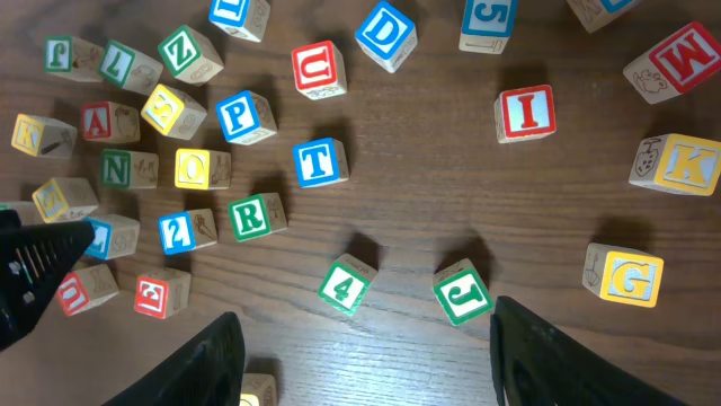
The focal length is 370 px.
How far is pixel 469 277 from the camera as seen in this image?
0.778ft

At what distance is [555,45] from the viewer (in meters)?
0.246

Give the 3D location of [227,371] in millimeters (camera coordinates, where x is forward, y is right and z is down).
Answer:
(85, -30, 40)

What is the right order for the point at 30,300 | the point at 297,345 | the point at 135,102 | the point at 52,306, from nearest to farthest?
the point at 30,300 < the point at 297,345 < the point at 135,102 < the point at 52,306

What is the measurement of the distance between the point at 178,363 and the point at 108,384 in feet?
1.217

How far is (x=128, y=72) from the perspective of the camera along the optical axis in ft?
0.942

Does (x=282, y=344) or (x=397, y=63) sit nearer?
(x=397, y=63)

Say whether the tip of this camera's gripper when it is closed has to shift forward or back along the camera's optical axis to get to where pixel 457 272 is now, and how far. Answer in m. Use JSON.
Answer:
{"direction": "forward", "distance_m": 0.145}

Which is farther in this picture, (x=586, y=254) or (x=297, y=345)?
(x=297, y=345)

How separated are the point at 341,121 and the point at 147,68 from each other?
171 mm

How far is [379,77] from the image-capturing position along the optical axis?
0.274 meters

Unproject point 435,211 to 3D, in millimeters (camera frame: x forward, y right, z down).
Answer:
(269, 58, 7)

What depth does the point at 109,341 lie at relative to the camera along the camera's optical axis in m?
0.341

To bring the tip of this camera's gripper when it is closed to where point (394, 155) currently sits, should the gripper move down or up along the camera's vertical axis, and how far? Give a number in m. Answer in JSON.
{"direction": "up", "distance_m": 0.069}

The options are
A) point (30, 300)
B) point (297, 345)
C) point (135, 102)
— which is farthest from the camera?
point (135, 102)

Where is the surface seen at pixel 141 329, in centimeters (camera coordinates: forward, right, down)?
(33.3, -19.8, 11.8)

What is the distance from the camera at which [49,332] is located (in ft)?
1.171

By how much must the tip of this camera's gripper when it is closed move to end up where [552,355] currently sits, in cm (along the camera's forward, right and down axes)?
(-2.9, 3.6, -0.7)

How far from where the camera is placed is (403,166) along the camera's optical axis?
0.895 feet

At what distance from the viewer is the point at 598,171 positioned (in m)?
0.244

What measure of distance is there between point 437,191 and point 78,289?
1.017 feet

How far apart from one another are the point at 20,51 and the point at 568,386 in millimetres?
491

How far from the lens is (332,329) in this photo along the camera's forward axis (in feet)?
0.956

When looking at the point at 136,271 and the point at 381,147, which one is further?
the point at 136,271

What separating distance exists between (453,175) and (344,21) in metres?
0.143

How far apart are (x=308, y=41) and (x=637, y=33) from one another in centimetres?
22.6

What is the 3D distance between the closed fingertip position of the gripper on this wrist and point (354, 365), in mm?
216
